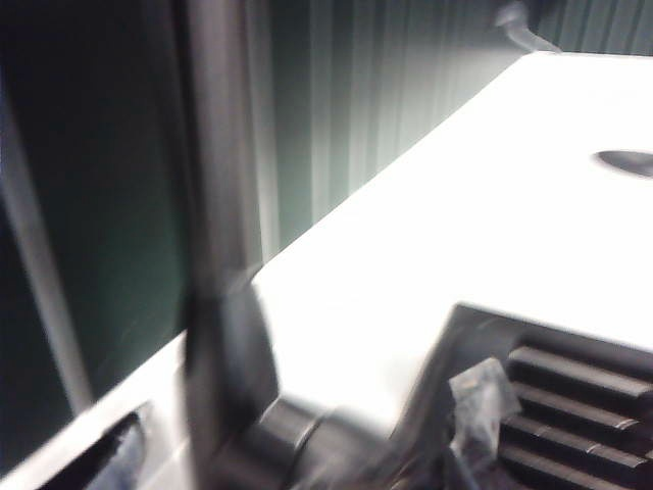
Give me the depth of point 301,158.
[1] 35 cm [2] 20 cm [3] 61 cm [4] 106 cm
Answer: 1
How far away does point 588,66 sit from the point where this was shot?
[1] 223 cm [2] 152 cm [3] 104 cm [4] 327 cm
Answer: 2
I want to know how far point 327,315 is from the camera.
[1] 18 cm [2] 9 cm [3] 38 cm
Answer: 3
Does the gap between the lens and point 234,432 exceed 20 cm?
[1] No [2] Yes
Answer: 1
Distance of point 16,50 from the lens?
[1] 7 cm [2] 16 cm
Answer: 2
